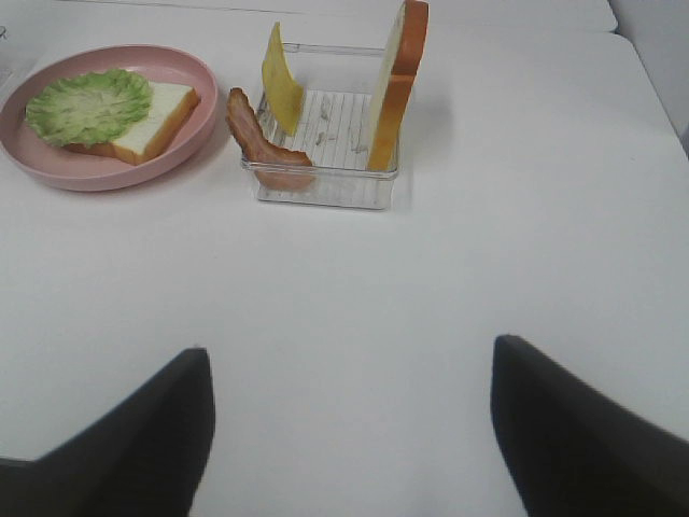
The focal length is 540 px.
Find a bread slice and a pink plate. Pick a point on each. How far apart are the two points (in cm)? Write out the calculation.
Bread slice: at (146, 139), depth ≈ 49.4 cm
Pink plate: at (58, 167), depth ≈ 49.4 cm
Difference across the image ≈ 8.4 cm
Depth difference = 49.4 - 49.4 = 0.0 cm
Straight-line distance = sqrt(difference across the image^2 + depth difference^2) = sqrt(8.4^2 + 0.0^2) = 8.4 cm
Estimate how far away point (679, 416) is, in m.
0.355
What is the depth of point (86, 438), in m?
0.081
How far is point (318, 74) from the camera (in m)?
0.578
